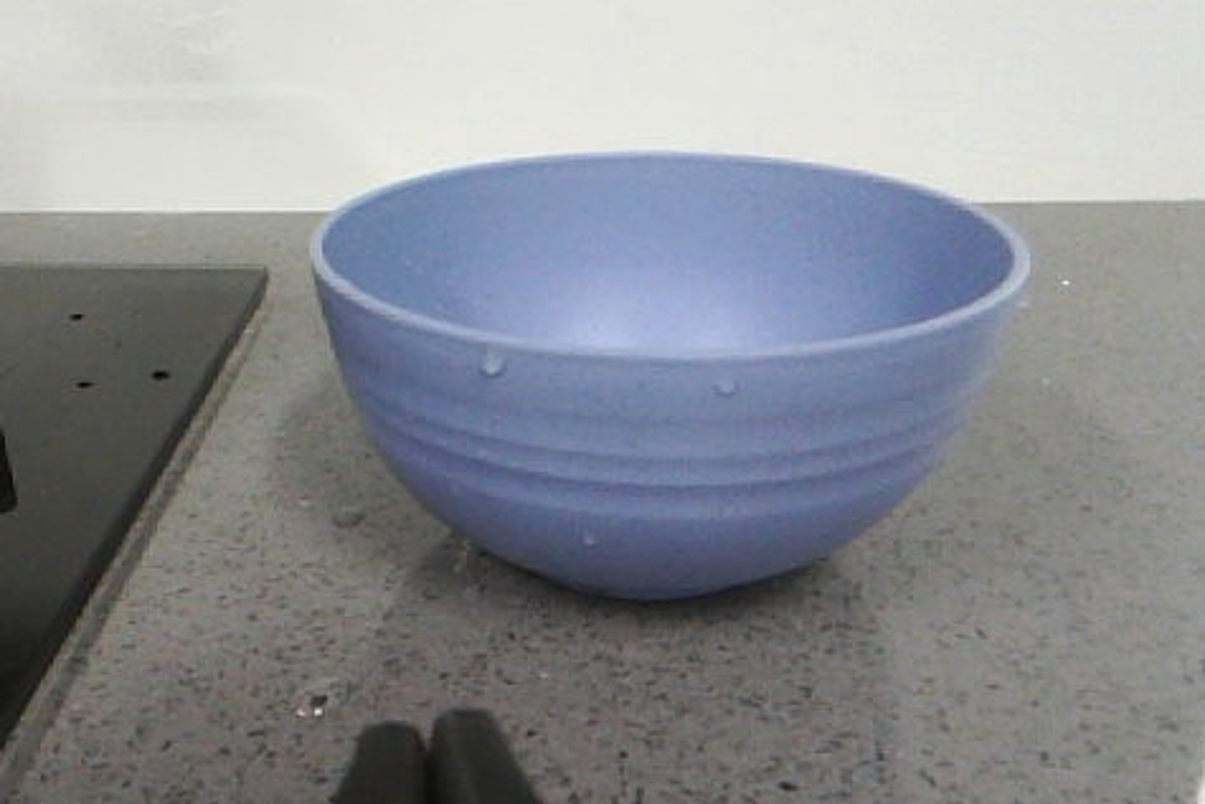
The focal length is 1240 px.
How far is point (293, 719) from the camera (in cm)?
24.0
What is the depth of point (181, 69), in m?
0.553
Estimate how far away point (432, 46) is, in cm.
54.6
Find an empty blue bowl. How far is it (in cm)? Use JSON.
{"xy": [673, 361], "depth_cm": 19.7}
